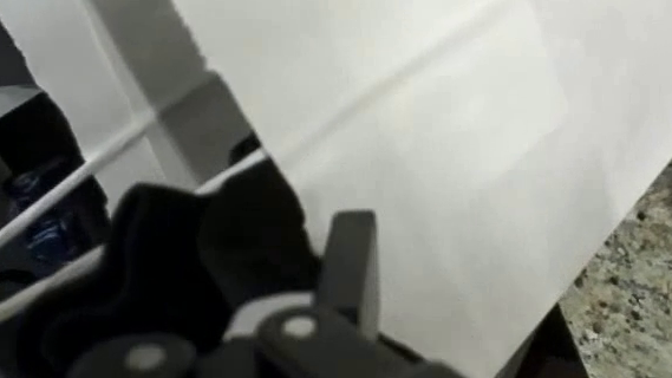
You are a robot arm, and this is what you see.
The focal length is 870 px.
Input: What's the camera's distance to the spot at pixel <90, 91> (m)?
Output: It's 0.248 m away.
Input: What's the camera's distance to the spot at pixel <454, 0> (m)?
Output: It's 0.195 m away.
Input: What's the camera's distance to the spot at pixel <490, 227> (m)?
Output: It's 0.211 m away.
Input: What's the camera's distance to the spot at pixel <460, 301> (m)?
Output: It's 0.208 m away.
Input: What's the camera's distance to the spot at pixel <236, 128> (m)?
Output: It's 0.282 m away.
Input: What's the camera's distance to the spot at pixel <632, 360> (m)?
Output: It's 0.503 m away.
